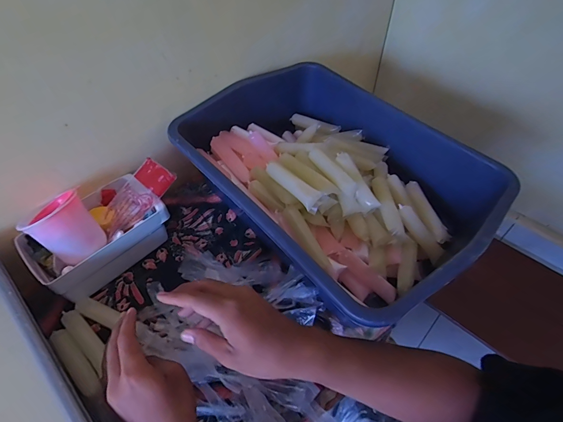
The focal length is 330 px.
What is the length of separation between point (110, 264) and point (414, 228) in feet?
1.596

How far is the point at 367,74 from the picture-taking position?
1002 millimetres

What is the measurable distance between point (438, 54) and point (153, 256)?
0.927 meters

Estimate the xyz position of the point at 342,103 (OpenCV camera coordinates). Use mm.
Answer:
(121, -212, 651)

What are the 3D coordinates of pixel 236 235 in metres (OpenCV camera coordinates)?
(-0.082, 0.045, 0.601)

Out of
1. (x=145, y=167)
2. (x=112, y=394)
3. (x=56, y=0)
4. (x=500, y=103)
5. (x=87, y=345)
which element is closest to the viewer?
(x=112, y=394)

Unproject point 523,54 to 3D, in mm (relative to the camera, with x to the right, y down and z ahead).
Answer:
(487, -315, 661)

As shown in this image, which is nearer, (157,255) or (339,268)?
(339,268)

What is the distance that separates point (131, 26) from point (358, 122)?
41.9 cm

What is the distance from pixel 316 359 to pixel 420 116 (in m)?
1.007

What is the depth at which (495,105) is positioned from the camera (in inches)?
37.21

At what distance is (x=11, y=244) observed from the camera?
479 mm

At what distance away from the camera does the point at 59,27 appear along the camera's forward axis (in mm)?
425

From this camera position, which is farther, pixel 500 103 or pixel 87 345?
pixel 500 103

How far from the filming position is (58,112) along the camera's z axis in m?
0.456

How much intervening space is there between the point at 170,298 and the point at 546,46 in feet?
2.417

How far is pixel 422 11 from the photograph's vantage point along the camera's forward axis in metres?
0.871

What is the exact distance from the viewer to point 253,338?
327mm

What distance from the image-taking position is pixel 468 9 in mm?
710

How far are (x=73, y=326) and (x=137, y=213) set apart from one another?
18.6cm

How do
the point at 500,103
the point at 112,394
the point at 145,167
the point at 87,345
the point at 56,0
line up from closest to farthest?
the point at 112,394 < the point at 56,0 < the point at 87,345 < the point at 145,167 < the point at 500,103

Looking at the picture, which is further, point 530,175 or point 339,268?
point 530,175

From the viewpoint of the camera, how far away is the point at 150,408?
32.3 cm
